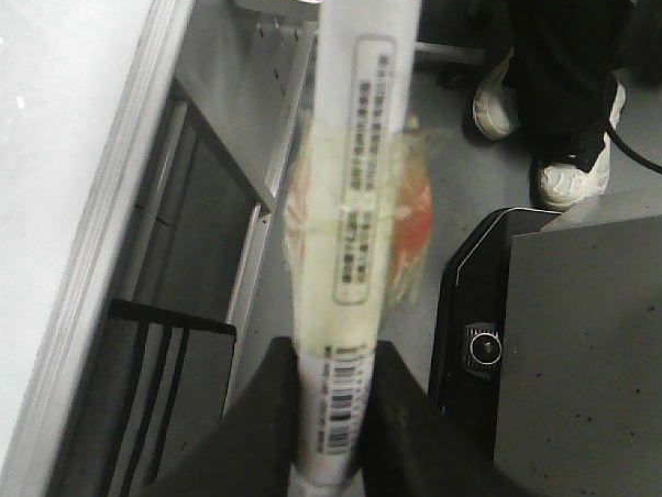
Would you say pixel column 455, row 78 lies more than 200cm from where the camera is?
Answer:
No
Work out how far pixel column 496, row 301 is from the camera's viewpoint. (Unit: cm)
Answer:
Approximately 90.0cm
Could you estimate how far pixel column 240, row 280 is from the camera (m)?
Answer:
Approximately 0.641m
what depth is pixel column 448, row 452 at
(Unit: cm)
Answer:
Approximately 7.5cm
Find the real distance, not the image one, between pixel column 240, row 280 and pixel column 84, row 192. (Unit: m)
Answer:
Approximately 0.395m
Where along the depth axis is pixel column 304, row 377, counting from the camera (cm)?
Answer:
Approximately 10.3cm
